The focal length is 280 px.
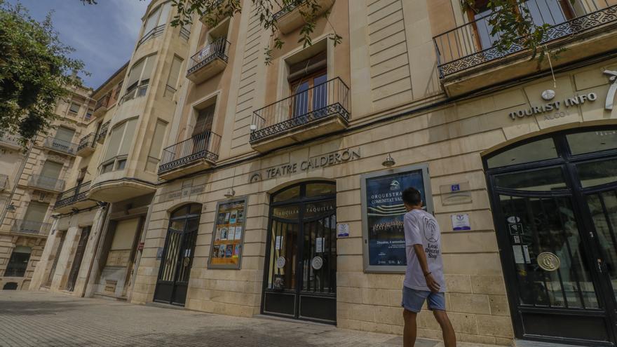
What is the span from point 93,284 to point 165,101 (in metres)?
9.38

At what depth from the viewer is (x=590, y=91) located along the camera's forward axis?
4.61m

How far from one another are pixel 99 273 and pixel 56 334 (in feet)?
35.9

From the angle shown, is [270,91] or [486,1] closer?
[486,1]

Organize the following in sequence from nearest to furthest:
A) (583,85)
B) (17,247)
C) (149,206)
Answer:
1. (583,85)
2. (149,206)
3. (17,247)

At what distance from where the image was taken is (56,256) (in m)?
18.0

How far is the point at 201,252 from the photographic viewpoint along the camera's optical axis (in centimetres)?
909

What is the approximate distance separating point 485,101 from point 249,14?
10299mm

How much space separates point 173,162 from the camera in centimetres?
1091

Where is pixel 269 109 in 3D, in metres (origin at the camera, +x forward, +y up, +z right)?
(9.30, 2.15, -1.30)

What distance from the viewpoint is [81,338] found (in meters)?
4.28

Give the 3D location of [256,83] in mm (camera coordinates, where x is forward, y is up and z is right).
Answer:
(10023, 3249, -1851)

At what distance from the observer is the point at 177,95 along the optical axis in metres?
14.7

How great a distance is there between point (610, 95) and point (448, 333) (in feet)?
15.4

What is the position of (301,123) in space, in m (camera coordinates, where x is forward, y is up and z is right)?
(7.71, 1.37, -0.18)

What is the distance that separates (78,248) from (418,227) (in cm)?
1978

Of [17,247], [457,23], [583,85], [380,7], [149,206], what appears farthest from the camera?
[17,247]

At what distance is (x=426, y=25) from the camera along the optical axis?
21.8 feet

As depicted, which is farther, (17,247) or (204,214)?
(17,247)

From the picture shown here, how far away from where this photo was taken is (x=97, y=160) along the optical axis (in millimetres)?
17375

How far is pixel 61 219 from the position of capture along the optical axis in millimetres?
18672

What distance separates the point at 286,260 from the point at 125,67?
1924 centimetres

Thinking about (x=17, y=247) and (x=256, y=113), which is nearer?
(x=256, y=113)
